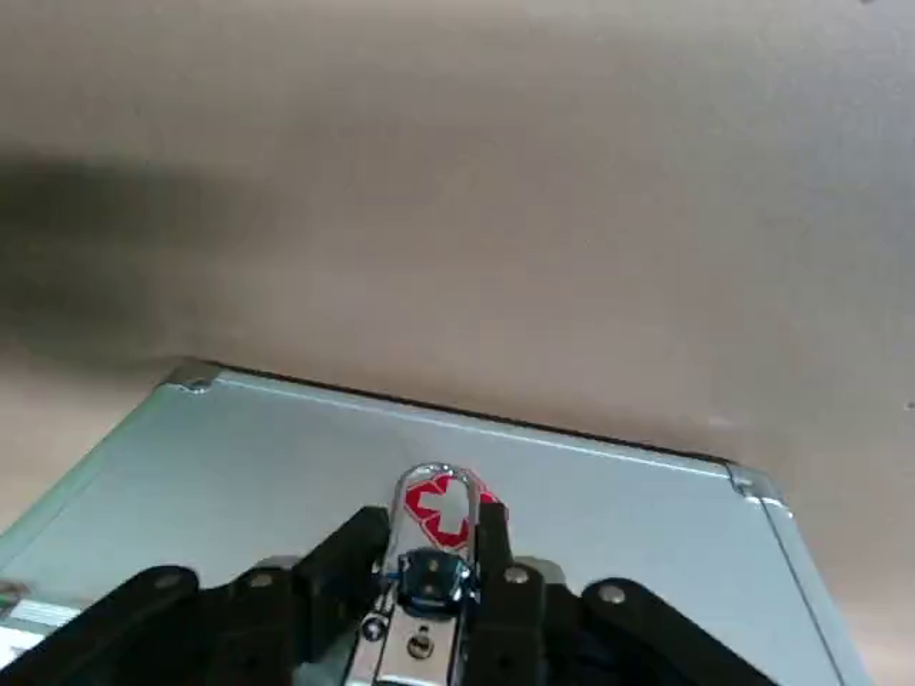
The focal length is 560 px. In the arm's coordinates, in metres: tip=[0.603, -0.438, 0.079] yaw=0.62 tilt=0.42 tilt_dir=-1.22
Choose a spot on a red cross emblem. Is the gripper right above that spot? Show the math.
Red cross emblem: at (426, 499)
Going straight down, the gripper lands at: (430, 530)
Gap right in the image ≈ -0.005 m
Gap up in the image ≈ -0.007 m (as if seen from straight overhead; perspective puts the point's pixel above the landing spot)
Image right, in the arm's axes = (cos(yaw), sin(yaw)) = (cos(0.62), sin(0.62)) = (0.814, 0.581)
Image up, in the arm's axes = (-sin(yaw), cos(yaw)) = (-0.581, 0.814)
Move = gap right × image right + gap up × image up = -0.005 × (0.814, 0.581) + (-0.007) × (-0.581, 0.814) = (0.000, -0.009) m
New position = tip + move = (0.603, -0.438) + (0.000, -0.009) = (0.603, -0.447) m
Length of the move = √(0.000² + (-0.009)²) = 0.009 m
Lined up (within 0.02 m)? 0.009 < 0.02, so yes
